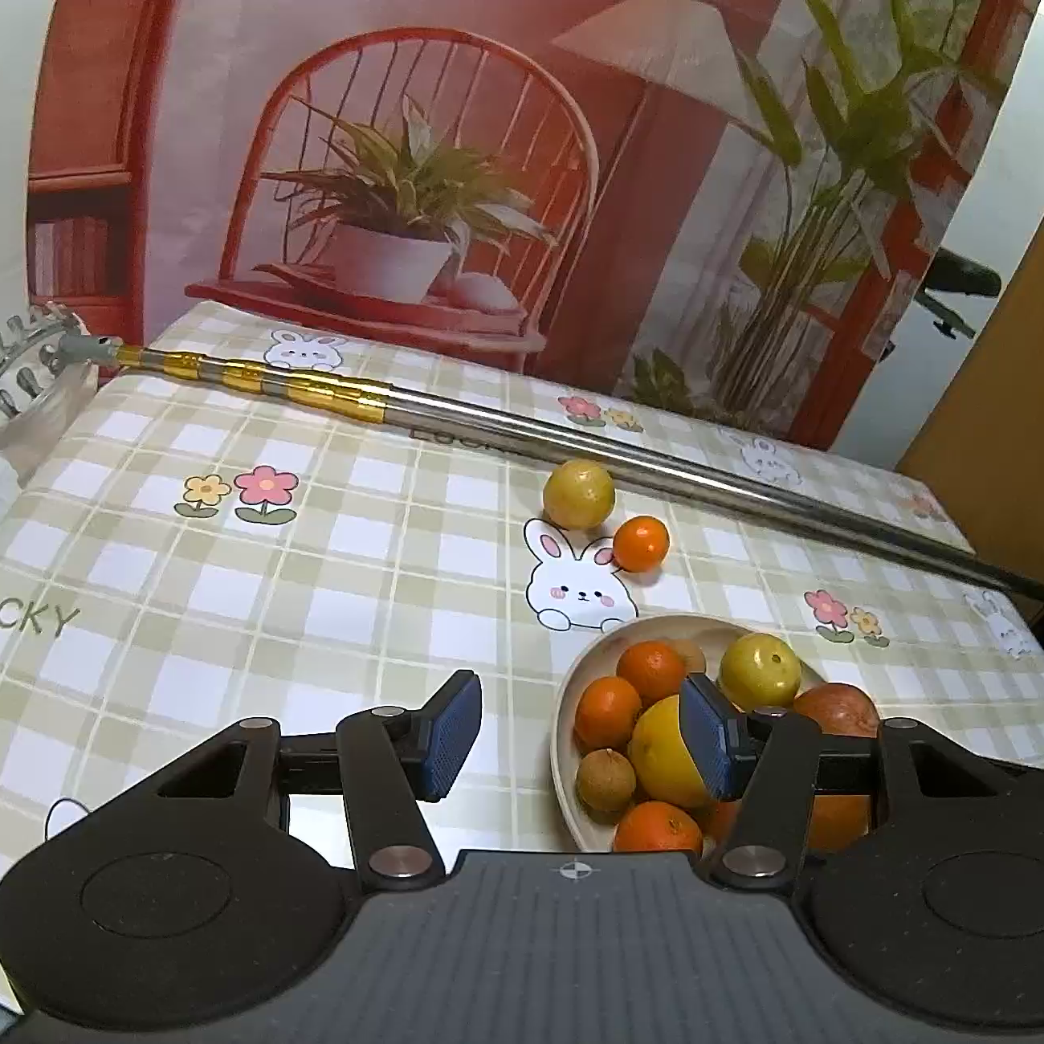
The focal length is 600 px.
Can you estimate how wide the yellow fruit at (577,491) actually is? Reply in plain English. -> The physical width of the yellow fruit at (577,491) comes out to 46 mm.
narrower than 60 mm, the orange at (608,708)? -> Yes.
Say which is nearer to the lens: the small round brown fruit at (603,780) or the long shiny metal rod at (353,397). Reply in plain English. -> Of the small round brown fruit at (603,780) and the long shiny metal rod at (353,397), the one in front from the camera's view is the small round brown fruit.
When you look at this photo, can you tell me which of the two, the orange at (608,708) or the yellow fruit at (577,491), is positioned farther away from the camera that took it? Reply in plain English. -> Of the two, the orange at (608,708) and the yellow fruit at (577,491), the farther is the yellow fruit.
